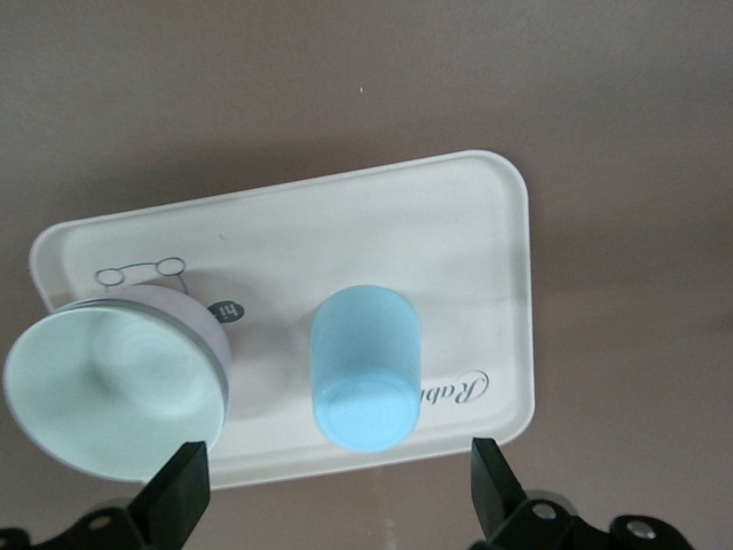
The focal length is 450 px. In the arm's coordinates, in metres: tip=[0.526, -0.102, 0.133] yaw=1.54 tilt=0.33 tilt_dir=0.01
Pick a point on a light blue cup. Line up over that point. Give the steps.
Light blue cup: at (364, 332)
Going straight down, the gripper lands at: (349, 319)
Error right in the picture ≈ 0.008 m
Error up in the picture ≈ -0.002 m
Picture right, in the arm's axes = (cos(yaw), sin(yaw)) = (cos(1.54), sin(1.54)) = (0.031, 1.000)
Picture up, in the arm's axes = (-sin(yaw), cos(yaw)) = (-1.000, 0.031)
Move = error right · picture right + error up · picture up = 0.008 · (0.031, 1.000) + (-0.002) · (-1.000, 0.031) = (0.002, 0.008) m
Target = tip + move = (0.526, -0.102) + (0.002, 0.008) = (0.528, -0.094) m
Length of the move = √(0.002² + 0.008²) = 0.008 m
Lined up before moving (within 0.02 m)? 0.008 < 0.02, so yes
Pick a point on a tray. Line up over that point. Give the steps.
Tray: at (433, 229)
Going straight down, the gripper lands at: (349, 319)
Error right in the picture ≈ 0.053 m
Error up in the picture ≈ 0.040 m
Picture right, in the arm's axes = (cos(yaw), sin(yaw)) = (cos(1.54), sin(1.54)) = (0.031, 1.000)
Picture up, in the arm's axes = (-sin(yaw), cos(yaw)) = (-1.000, 0.031)
Move = error right · picture right + error up · picture up = 0.053 · (0.031, 1.000) + 0.040 · (-1.000, 0.031) = (-0.038, 0.054) m
Target = tip + move = (0.526, -0.102) + (-0.038, 0.054) = (0.488, -0.048) m
Length of the move = √((-0.038)² + 0.054²) = 0.066 m
Lined up before moving (within 0.02 m)? 0.066 ≥ 0.02, so no
